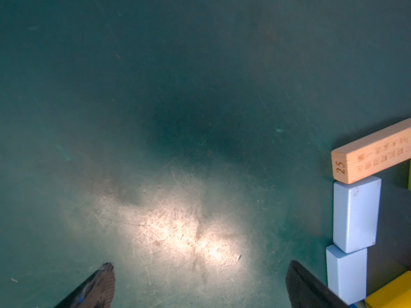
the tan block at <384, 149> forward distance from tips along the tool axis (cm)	6
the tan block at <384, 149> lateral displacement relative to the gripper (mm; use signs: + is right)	136
